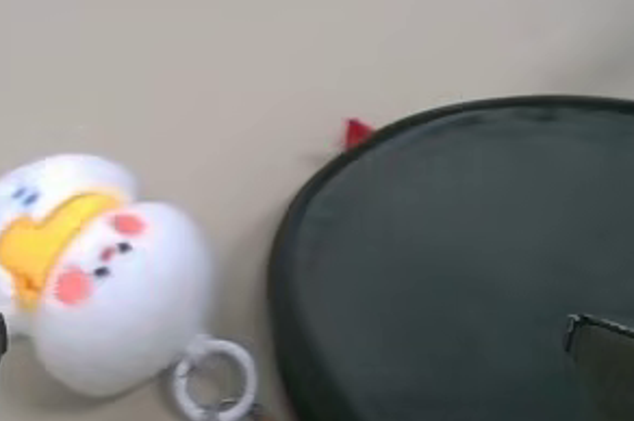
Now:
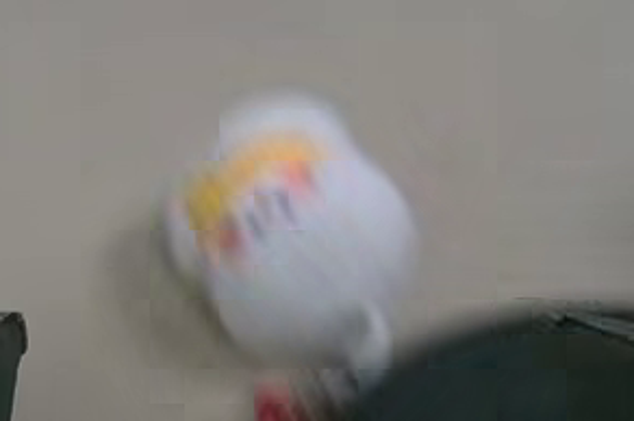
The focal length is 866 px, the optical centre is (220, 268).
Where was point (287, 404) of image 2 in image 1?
moved
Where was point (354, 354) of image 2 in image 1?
moved
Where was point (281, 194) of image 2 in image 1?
moved
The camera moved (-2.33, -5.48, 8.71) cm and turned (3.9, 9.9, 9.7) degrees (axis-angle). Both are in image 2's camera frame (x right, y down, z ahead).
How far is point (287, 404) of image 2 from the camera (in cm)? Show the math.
In image 1: it moved, so can't triangulate
Estimated depth ~ 20.9 cm
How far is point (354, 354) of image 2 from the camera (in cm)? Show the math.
In image 1: it moved, so can't triangulate
Estimated depth ~ 21.2 cm
